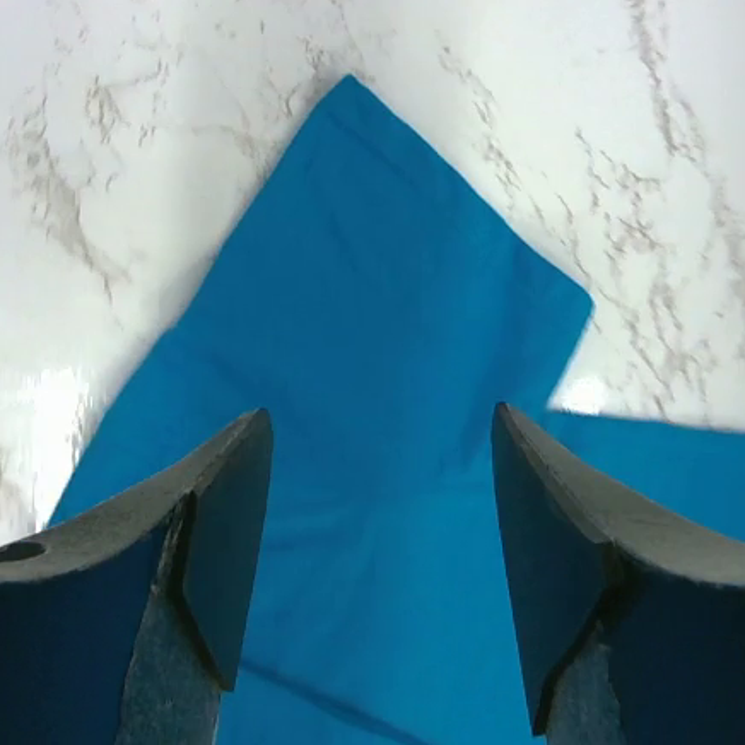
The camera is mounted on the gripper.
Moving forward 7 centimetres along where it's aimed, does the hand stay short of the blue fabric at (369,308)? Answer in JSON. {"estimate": true}
